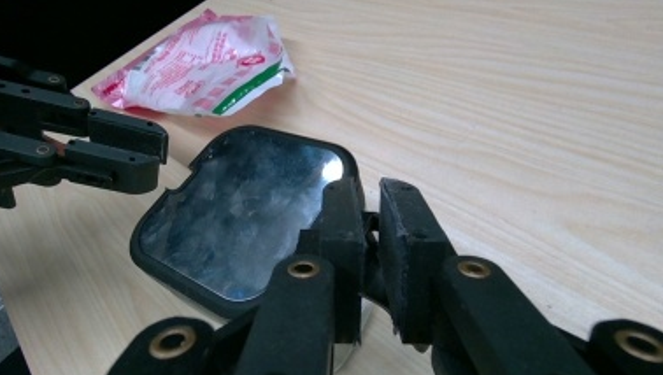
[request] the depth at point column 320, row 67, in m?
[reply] approximately 0.341 m
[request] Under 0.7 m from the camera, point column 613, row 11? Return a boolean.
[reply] true
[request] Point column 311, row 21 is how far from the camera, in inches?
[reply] approximately 15.7 in
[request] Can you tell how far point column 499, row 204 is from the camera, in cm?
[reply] approximately 21.2 cm
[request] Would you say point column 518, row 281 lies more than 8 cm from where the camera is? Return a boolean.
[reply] true
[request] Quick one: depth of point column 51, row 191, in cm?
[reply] approximately 32.5 cm
